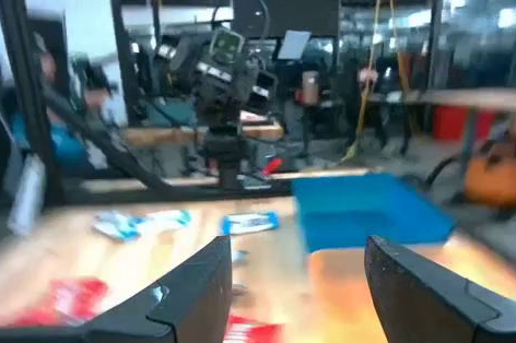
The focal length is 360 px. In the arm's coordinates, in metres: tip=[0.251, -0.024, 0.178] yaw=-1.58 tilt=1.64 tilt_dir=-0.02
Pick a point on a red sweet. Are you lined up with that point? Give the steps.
Red sweet: at (250, 340)
Spot straight below the gripper: below the picture
Error right in the picture ≈ -0.044 m
Error up in the picture ≈ 0.179 m
Picture right, in the arm's axes = (cos(yaw), sin(yaw)) = (cos(-1.58), sin(-1.58)) = (-0.009, -1.000)
Picture up, in the arm's axes = (-sin(yaw), cos(yaw)) = (1.000, -0.009)
Move = error right × picture right + error up × picture up = -0.044 × (-0.009, -1.000) + 0.179 × (1.000, -0.009) = (0.179, 0.042) m
Target = tip + move = (0.251, -0.024) + (0.179, 0.042) = (0.430, 0.018) m
Distance to move = √(0.179² + 0.042²) = 0.184 m
Lined up (within 0.02 m)? 0.184 ≥ 0.02, so no
